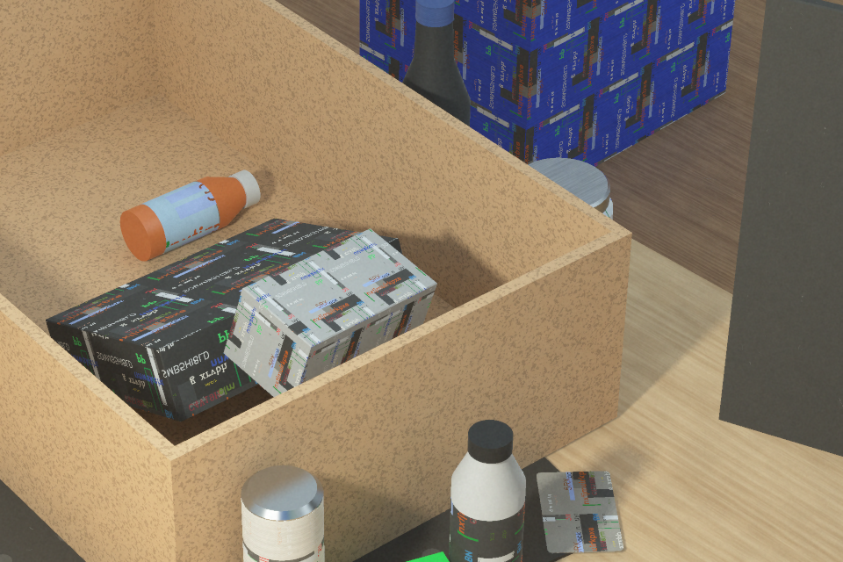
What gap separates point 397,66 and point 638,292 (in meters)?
1.343

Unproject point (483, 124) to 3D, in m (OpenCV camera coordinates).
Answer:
(0.081, -0.205, 3.175)

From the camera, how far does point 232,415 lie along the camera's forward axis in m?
1.821

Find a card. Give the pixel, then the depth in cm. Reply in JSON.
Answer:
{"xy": [579, 512], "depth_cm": 174.2}

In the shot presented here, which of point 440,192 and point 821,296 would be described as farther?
point 440,192

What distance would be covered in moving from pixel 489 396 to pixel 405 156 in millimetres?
272

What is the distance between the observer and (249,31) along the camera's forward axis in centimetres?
202.1

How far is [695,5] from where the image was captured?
3274mm

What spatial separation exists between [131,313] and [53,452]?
16.1cm

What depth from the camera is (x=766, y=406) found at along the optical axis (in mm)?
1575

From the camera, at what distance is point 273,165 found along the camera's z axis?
2.074 metres

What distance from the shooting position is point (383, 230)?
6.475 ft

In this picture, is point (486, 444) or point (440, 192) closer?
point (486, 444)

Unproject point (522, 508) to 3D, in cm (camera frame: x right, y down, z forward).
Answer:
(6.7, 15.3, 162.7)

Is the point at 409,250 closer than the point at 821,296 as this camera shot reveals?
No

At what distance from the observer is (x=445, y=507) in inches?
68.55

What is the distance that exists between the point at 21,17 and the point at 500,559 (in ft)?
2.284

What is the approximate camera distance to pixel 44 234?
2.006 metres
